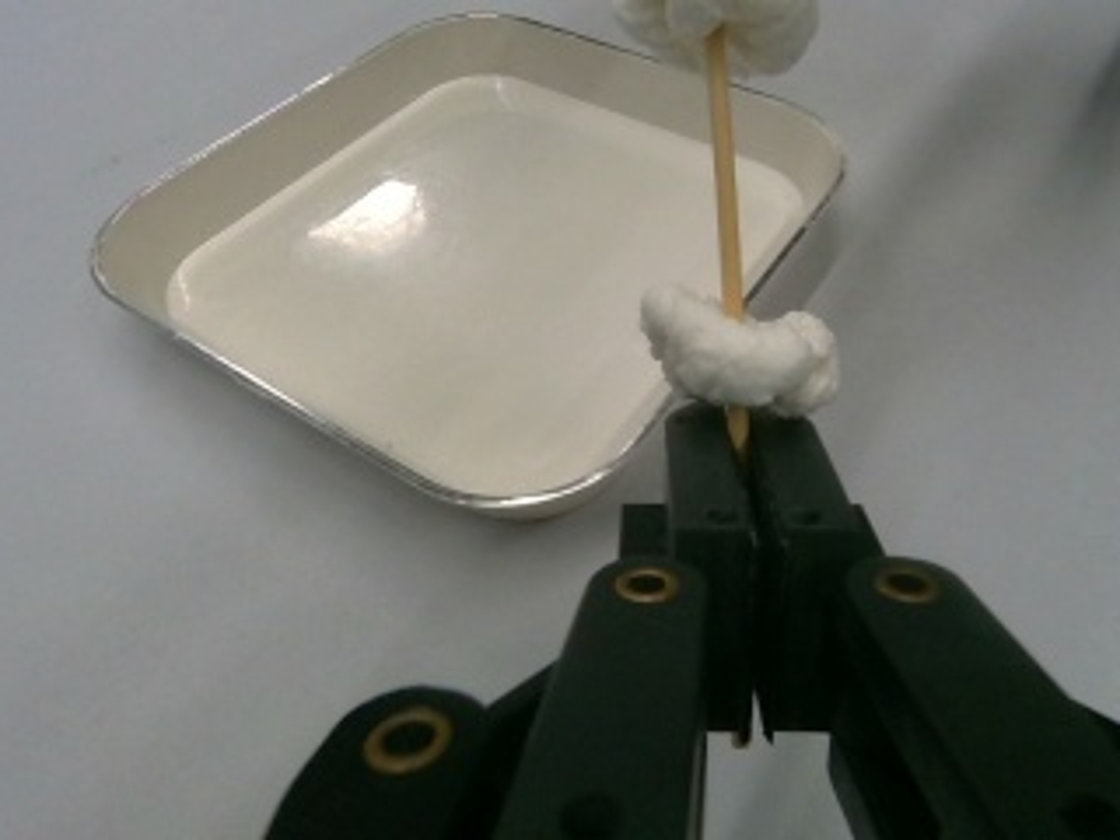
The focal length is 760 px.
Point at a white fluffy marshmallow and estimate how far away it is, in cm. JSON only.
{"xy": [750, 362], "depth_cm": 7.7}
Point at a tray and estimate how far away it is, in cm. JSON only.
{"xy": [404, 250], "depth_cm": 20.4}
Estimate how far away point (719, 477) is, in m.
0.08
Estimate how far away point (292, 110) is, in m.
0.22
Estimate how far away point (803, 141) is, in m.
0.21
